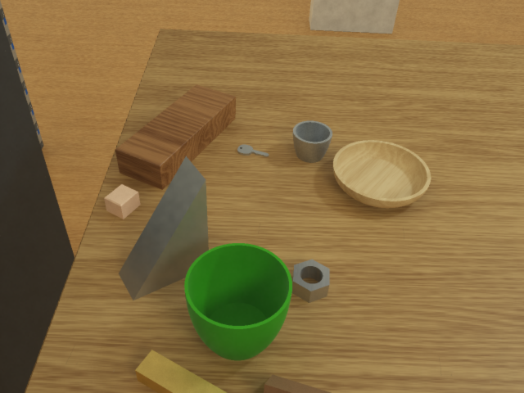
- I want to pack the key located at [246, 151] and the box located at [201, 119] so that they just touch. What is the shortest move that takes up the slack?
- roughly 4.2 centimetres
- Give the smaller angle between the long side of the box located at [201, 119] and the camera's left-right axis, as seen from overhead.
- roughly 63 deg
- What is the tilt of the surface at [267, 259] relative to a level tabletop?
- roughly 88 deg
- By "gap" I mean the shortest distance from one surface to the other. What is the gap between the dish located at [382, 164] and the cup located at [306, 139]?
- roughly 1.7 centimetres
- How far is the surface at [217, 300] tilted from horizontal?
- roughly 69 deg
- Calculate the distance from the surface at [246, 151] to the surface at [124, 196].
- roughly 19.4 centimetres
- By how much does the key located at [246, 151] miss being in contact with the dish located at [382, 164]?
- roughly 9.5 centimetres
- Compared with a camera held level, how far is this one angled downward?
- roughly 42 deg
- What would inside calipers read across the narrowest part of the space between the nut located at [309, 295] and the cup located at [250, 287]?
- roughly 3.3 centimetres
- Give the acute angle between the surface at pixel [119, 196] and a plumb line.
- roughly 90 deg
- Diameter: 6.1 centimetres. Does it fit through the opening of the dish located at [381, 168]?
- yes
